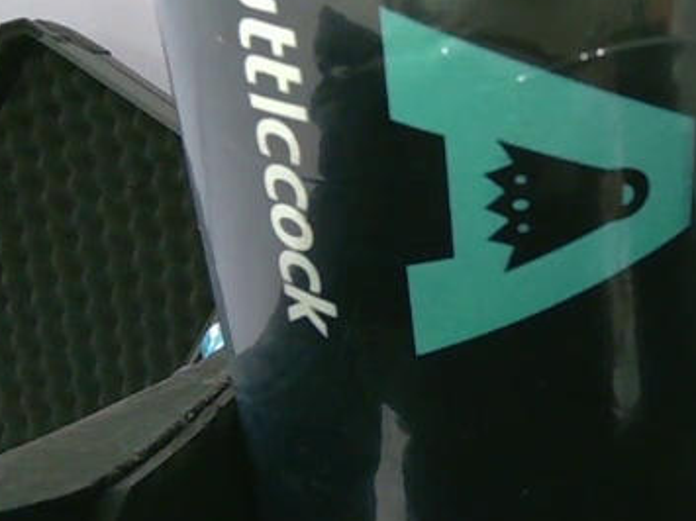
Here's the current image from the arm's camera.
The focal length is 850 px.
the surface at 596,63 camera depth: 5.8 centimeters
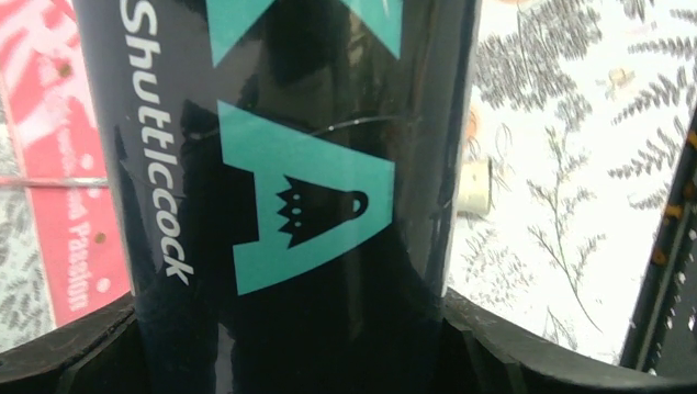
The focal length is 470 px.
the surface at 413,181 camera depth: 7.0 centimeters
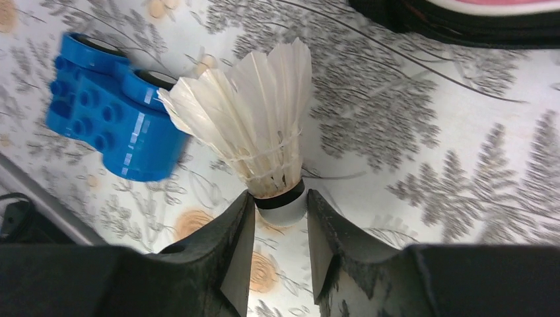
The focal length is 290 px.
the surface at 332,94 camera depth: 14.1 centimeters
